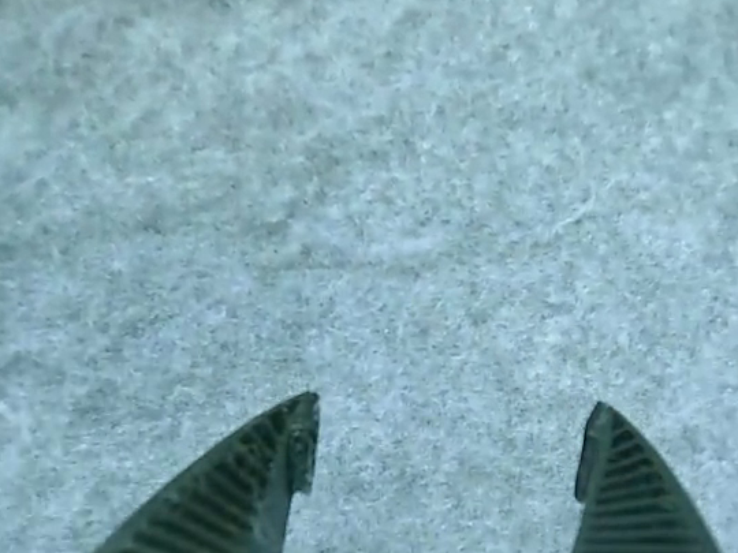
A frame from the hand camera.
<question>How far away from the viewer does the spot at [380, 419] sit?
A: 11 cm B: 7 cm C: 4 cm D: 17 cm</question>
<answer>D</answer>
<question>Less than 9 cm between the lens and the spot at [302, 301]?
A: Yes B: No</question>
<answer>B</answer>
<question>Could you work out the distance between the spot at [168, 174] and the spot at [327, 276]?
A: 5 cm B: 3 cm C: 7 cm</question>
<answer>A</answer>
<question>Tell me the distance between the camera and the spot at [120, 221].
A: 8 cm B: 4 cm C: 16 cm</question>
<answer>C</answer>
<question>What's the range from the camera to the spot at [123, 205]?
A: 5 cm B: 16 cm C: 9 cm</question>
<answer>B</answer>
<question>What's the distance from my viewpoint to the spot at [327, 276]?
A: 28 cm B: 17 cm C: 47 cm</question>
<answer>B</answer>
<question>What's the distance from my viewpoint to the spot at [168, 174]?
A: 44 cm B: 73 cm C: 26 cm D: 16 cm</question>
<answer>D</answer>
